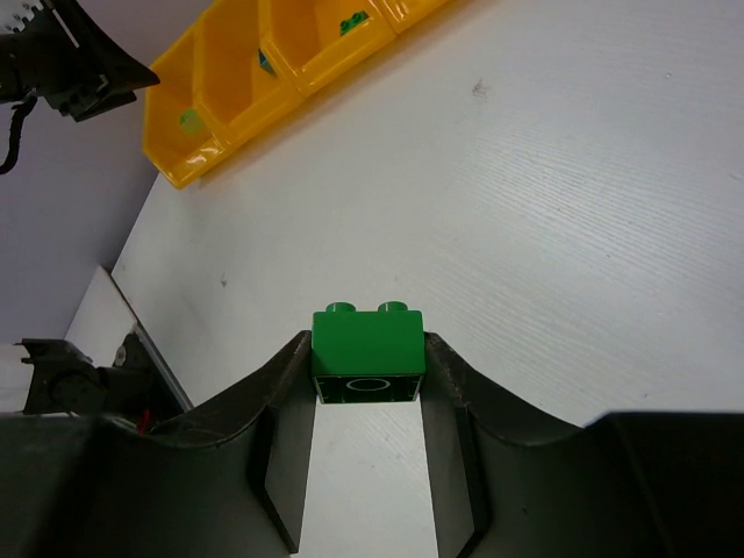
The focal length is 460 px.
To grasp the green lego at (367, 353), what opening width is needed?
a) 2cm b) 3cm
b) 3cm

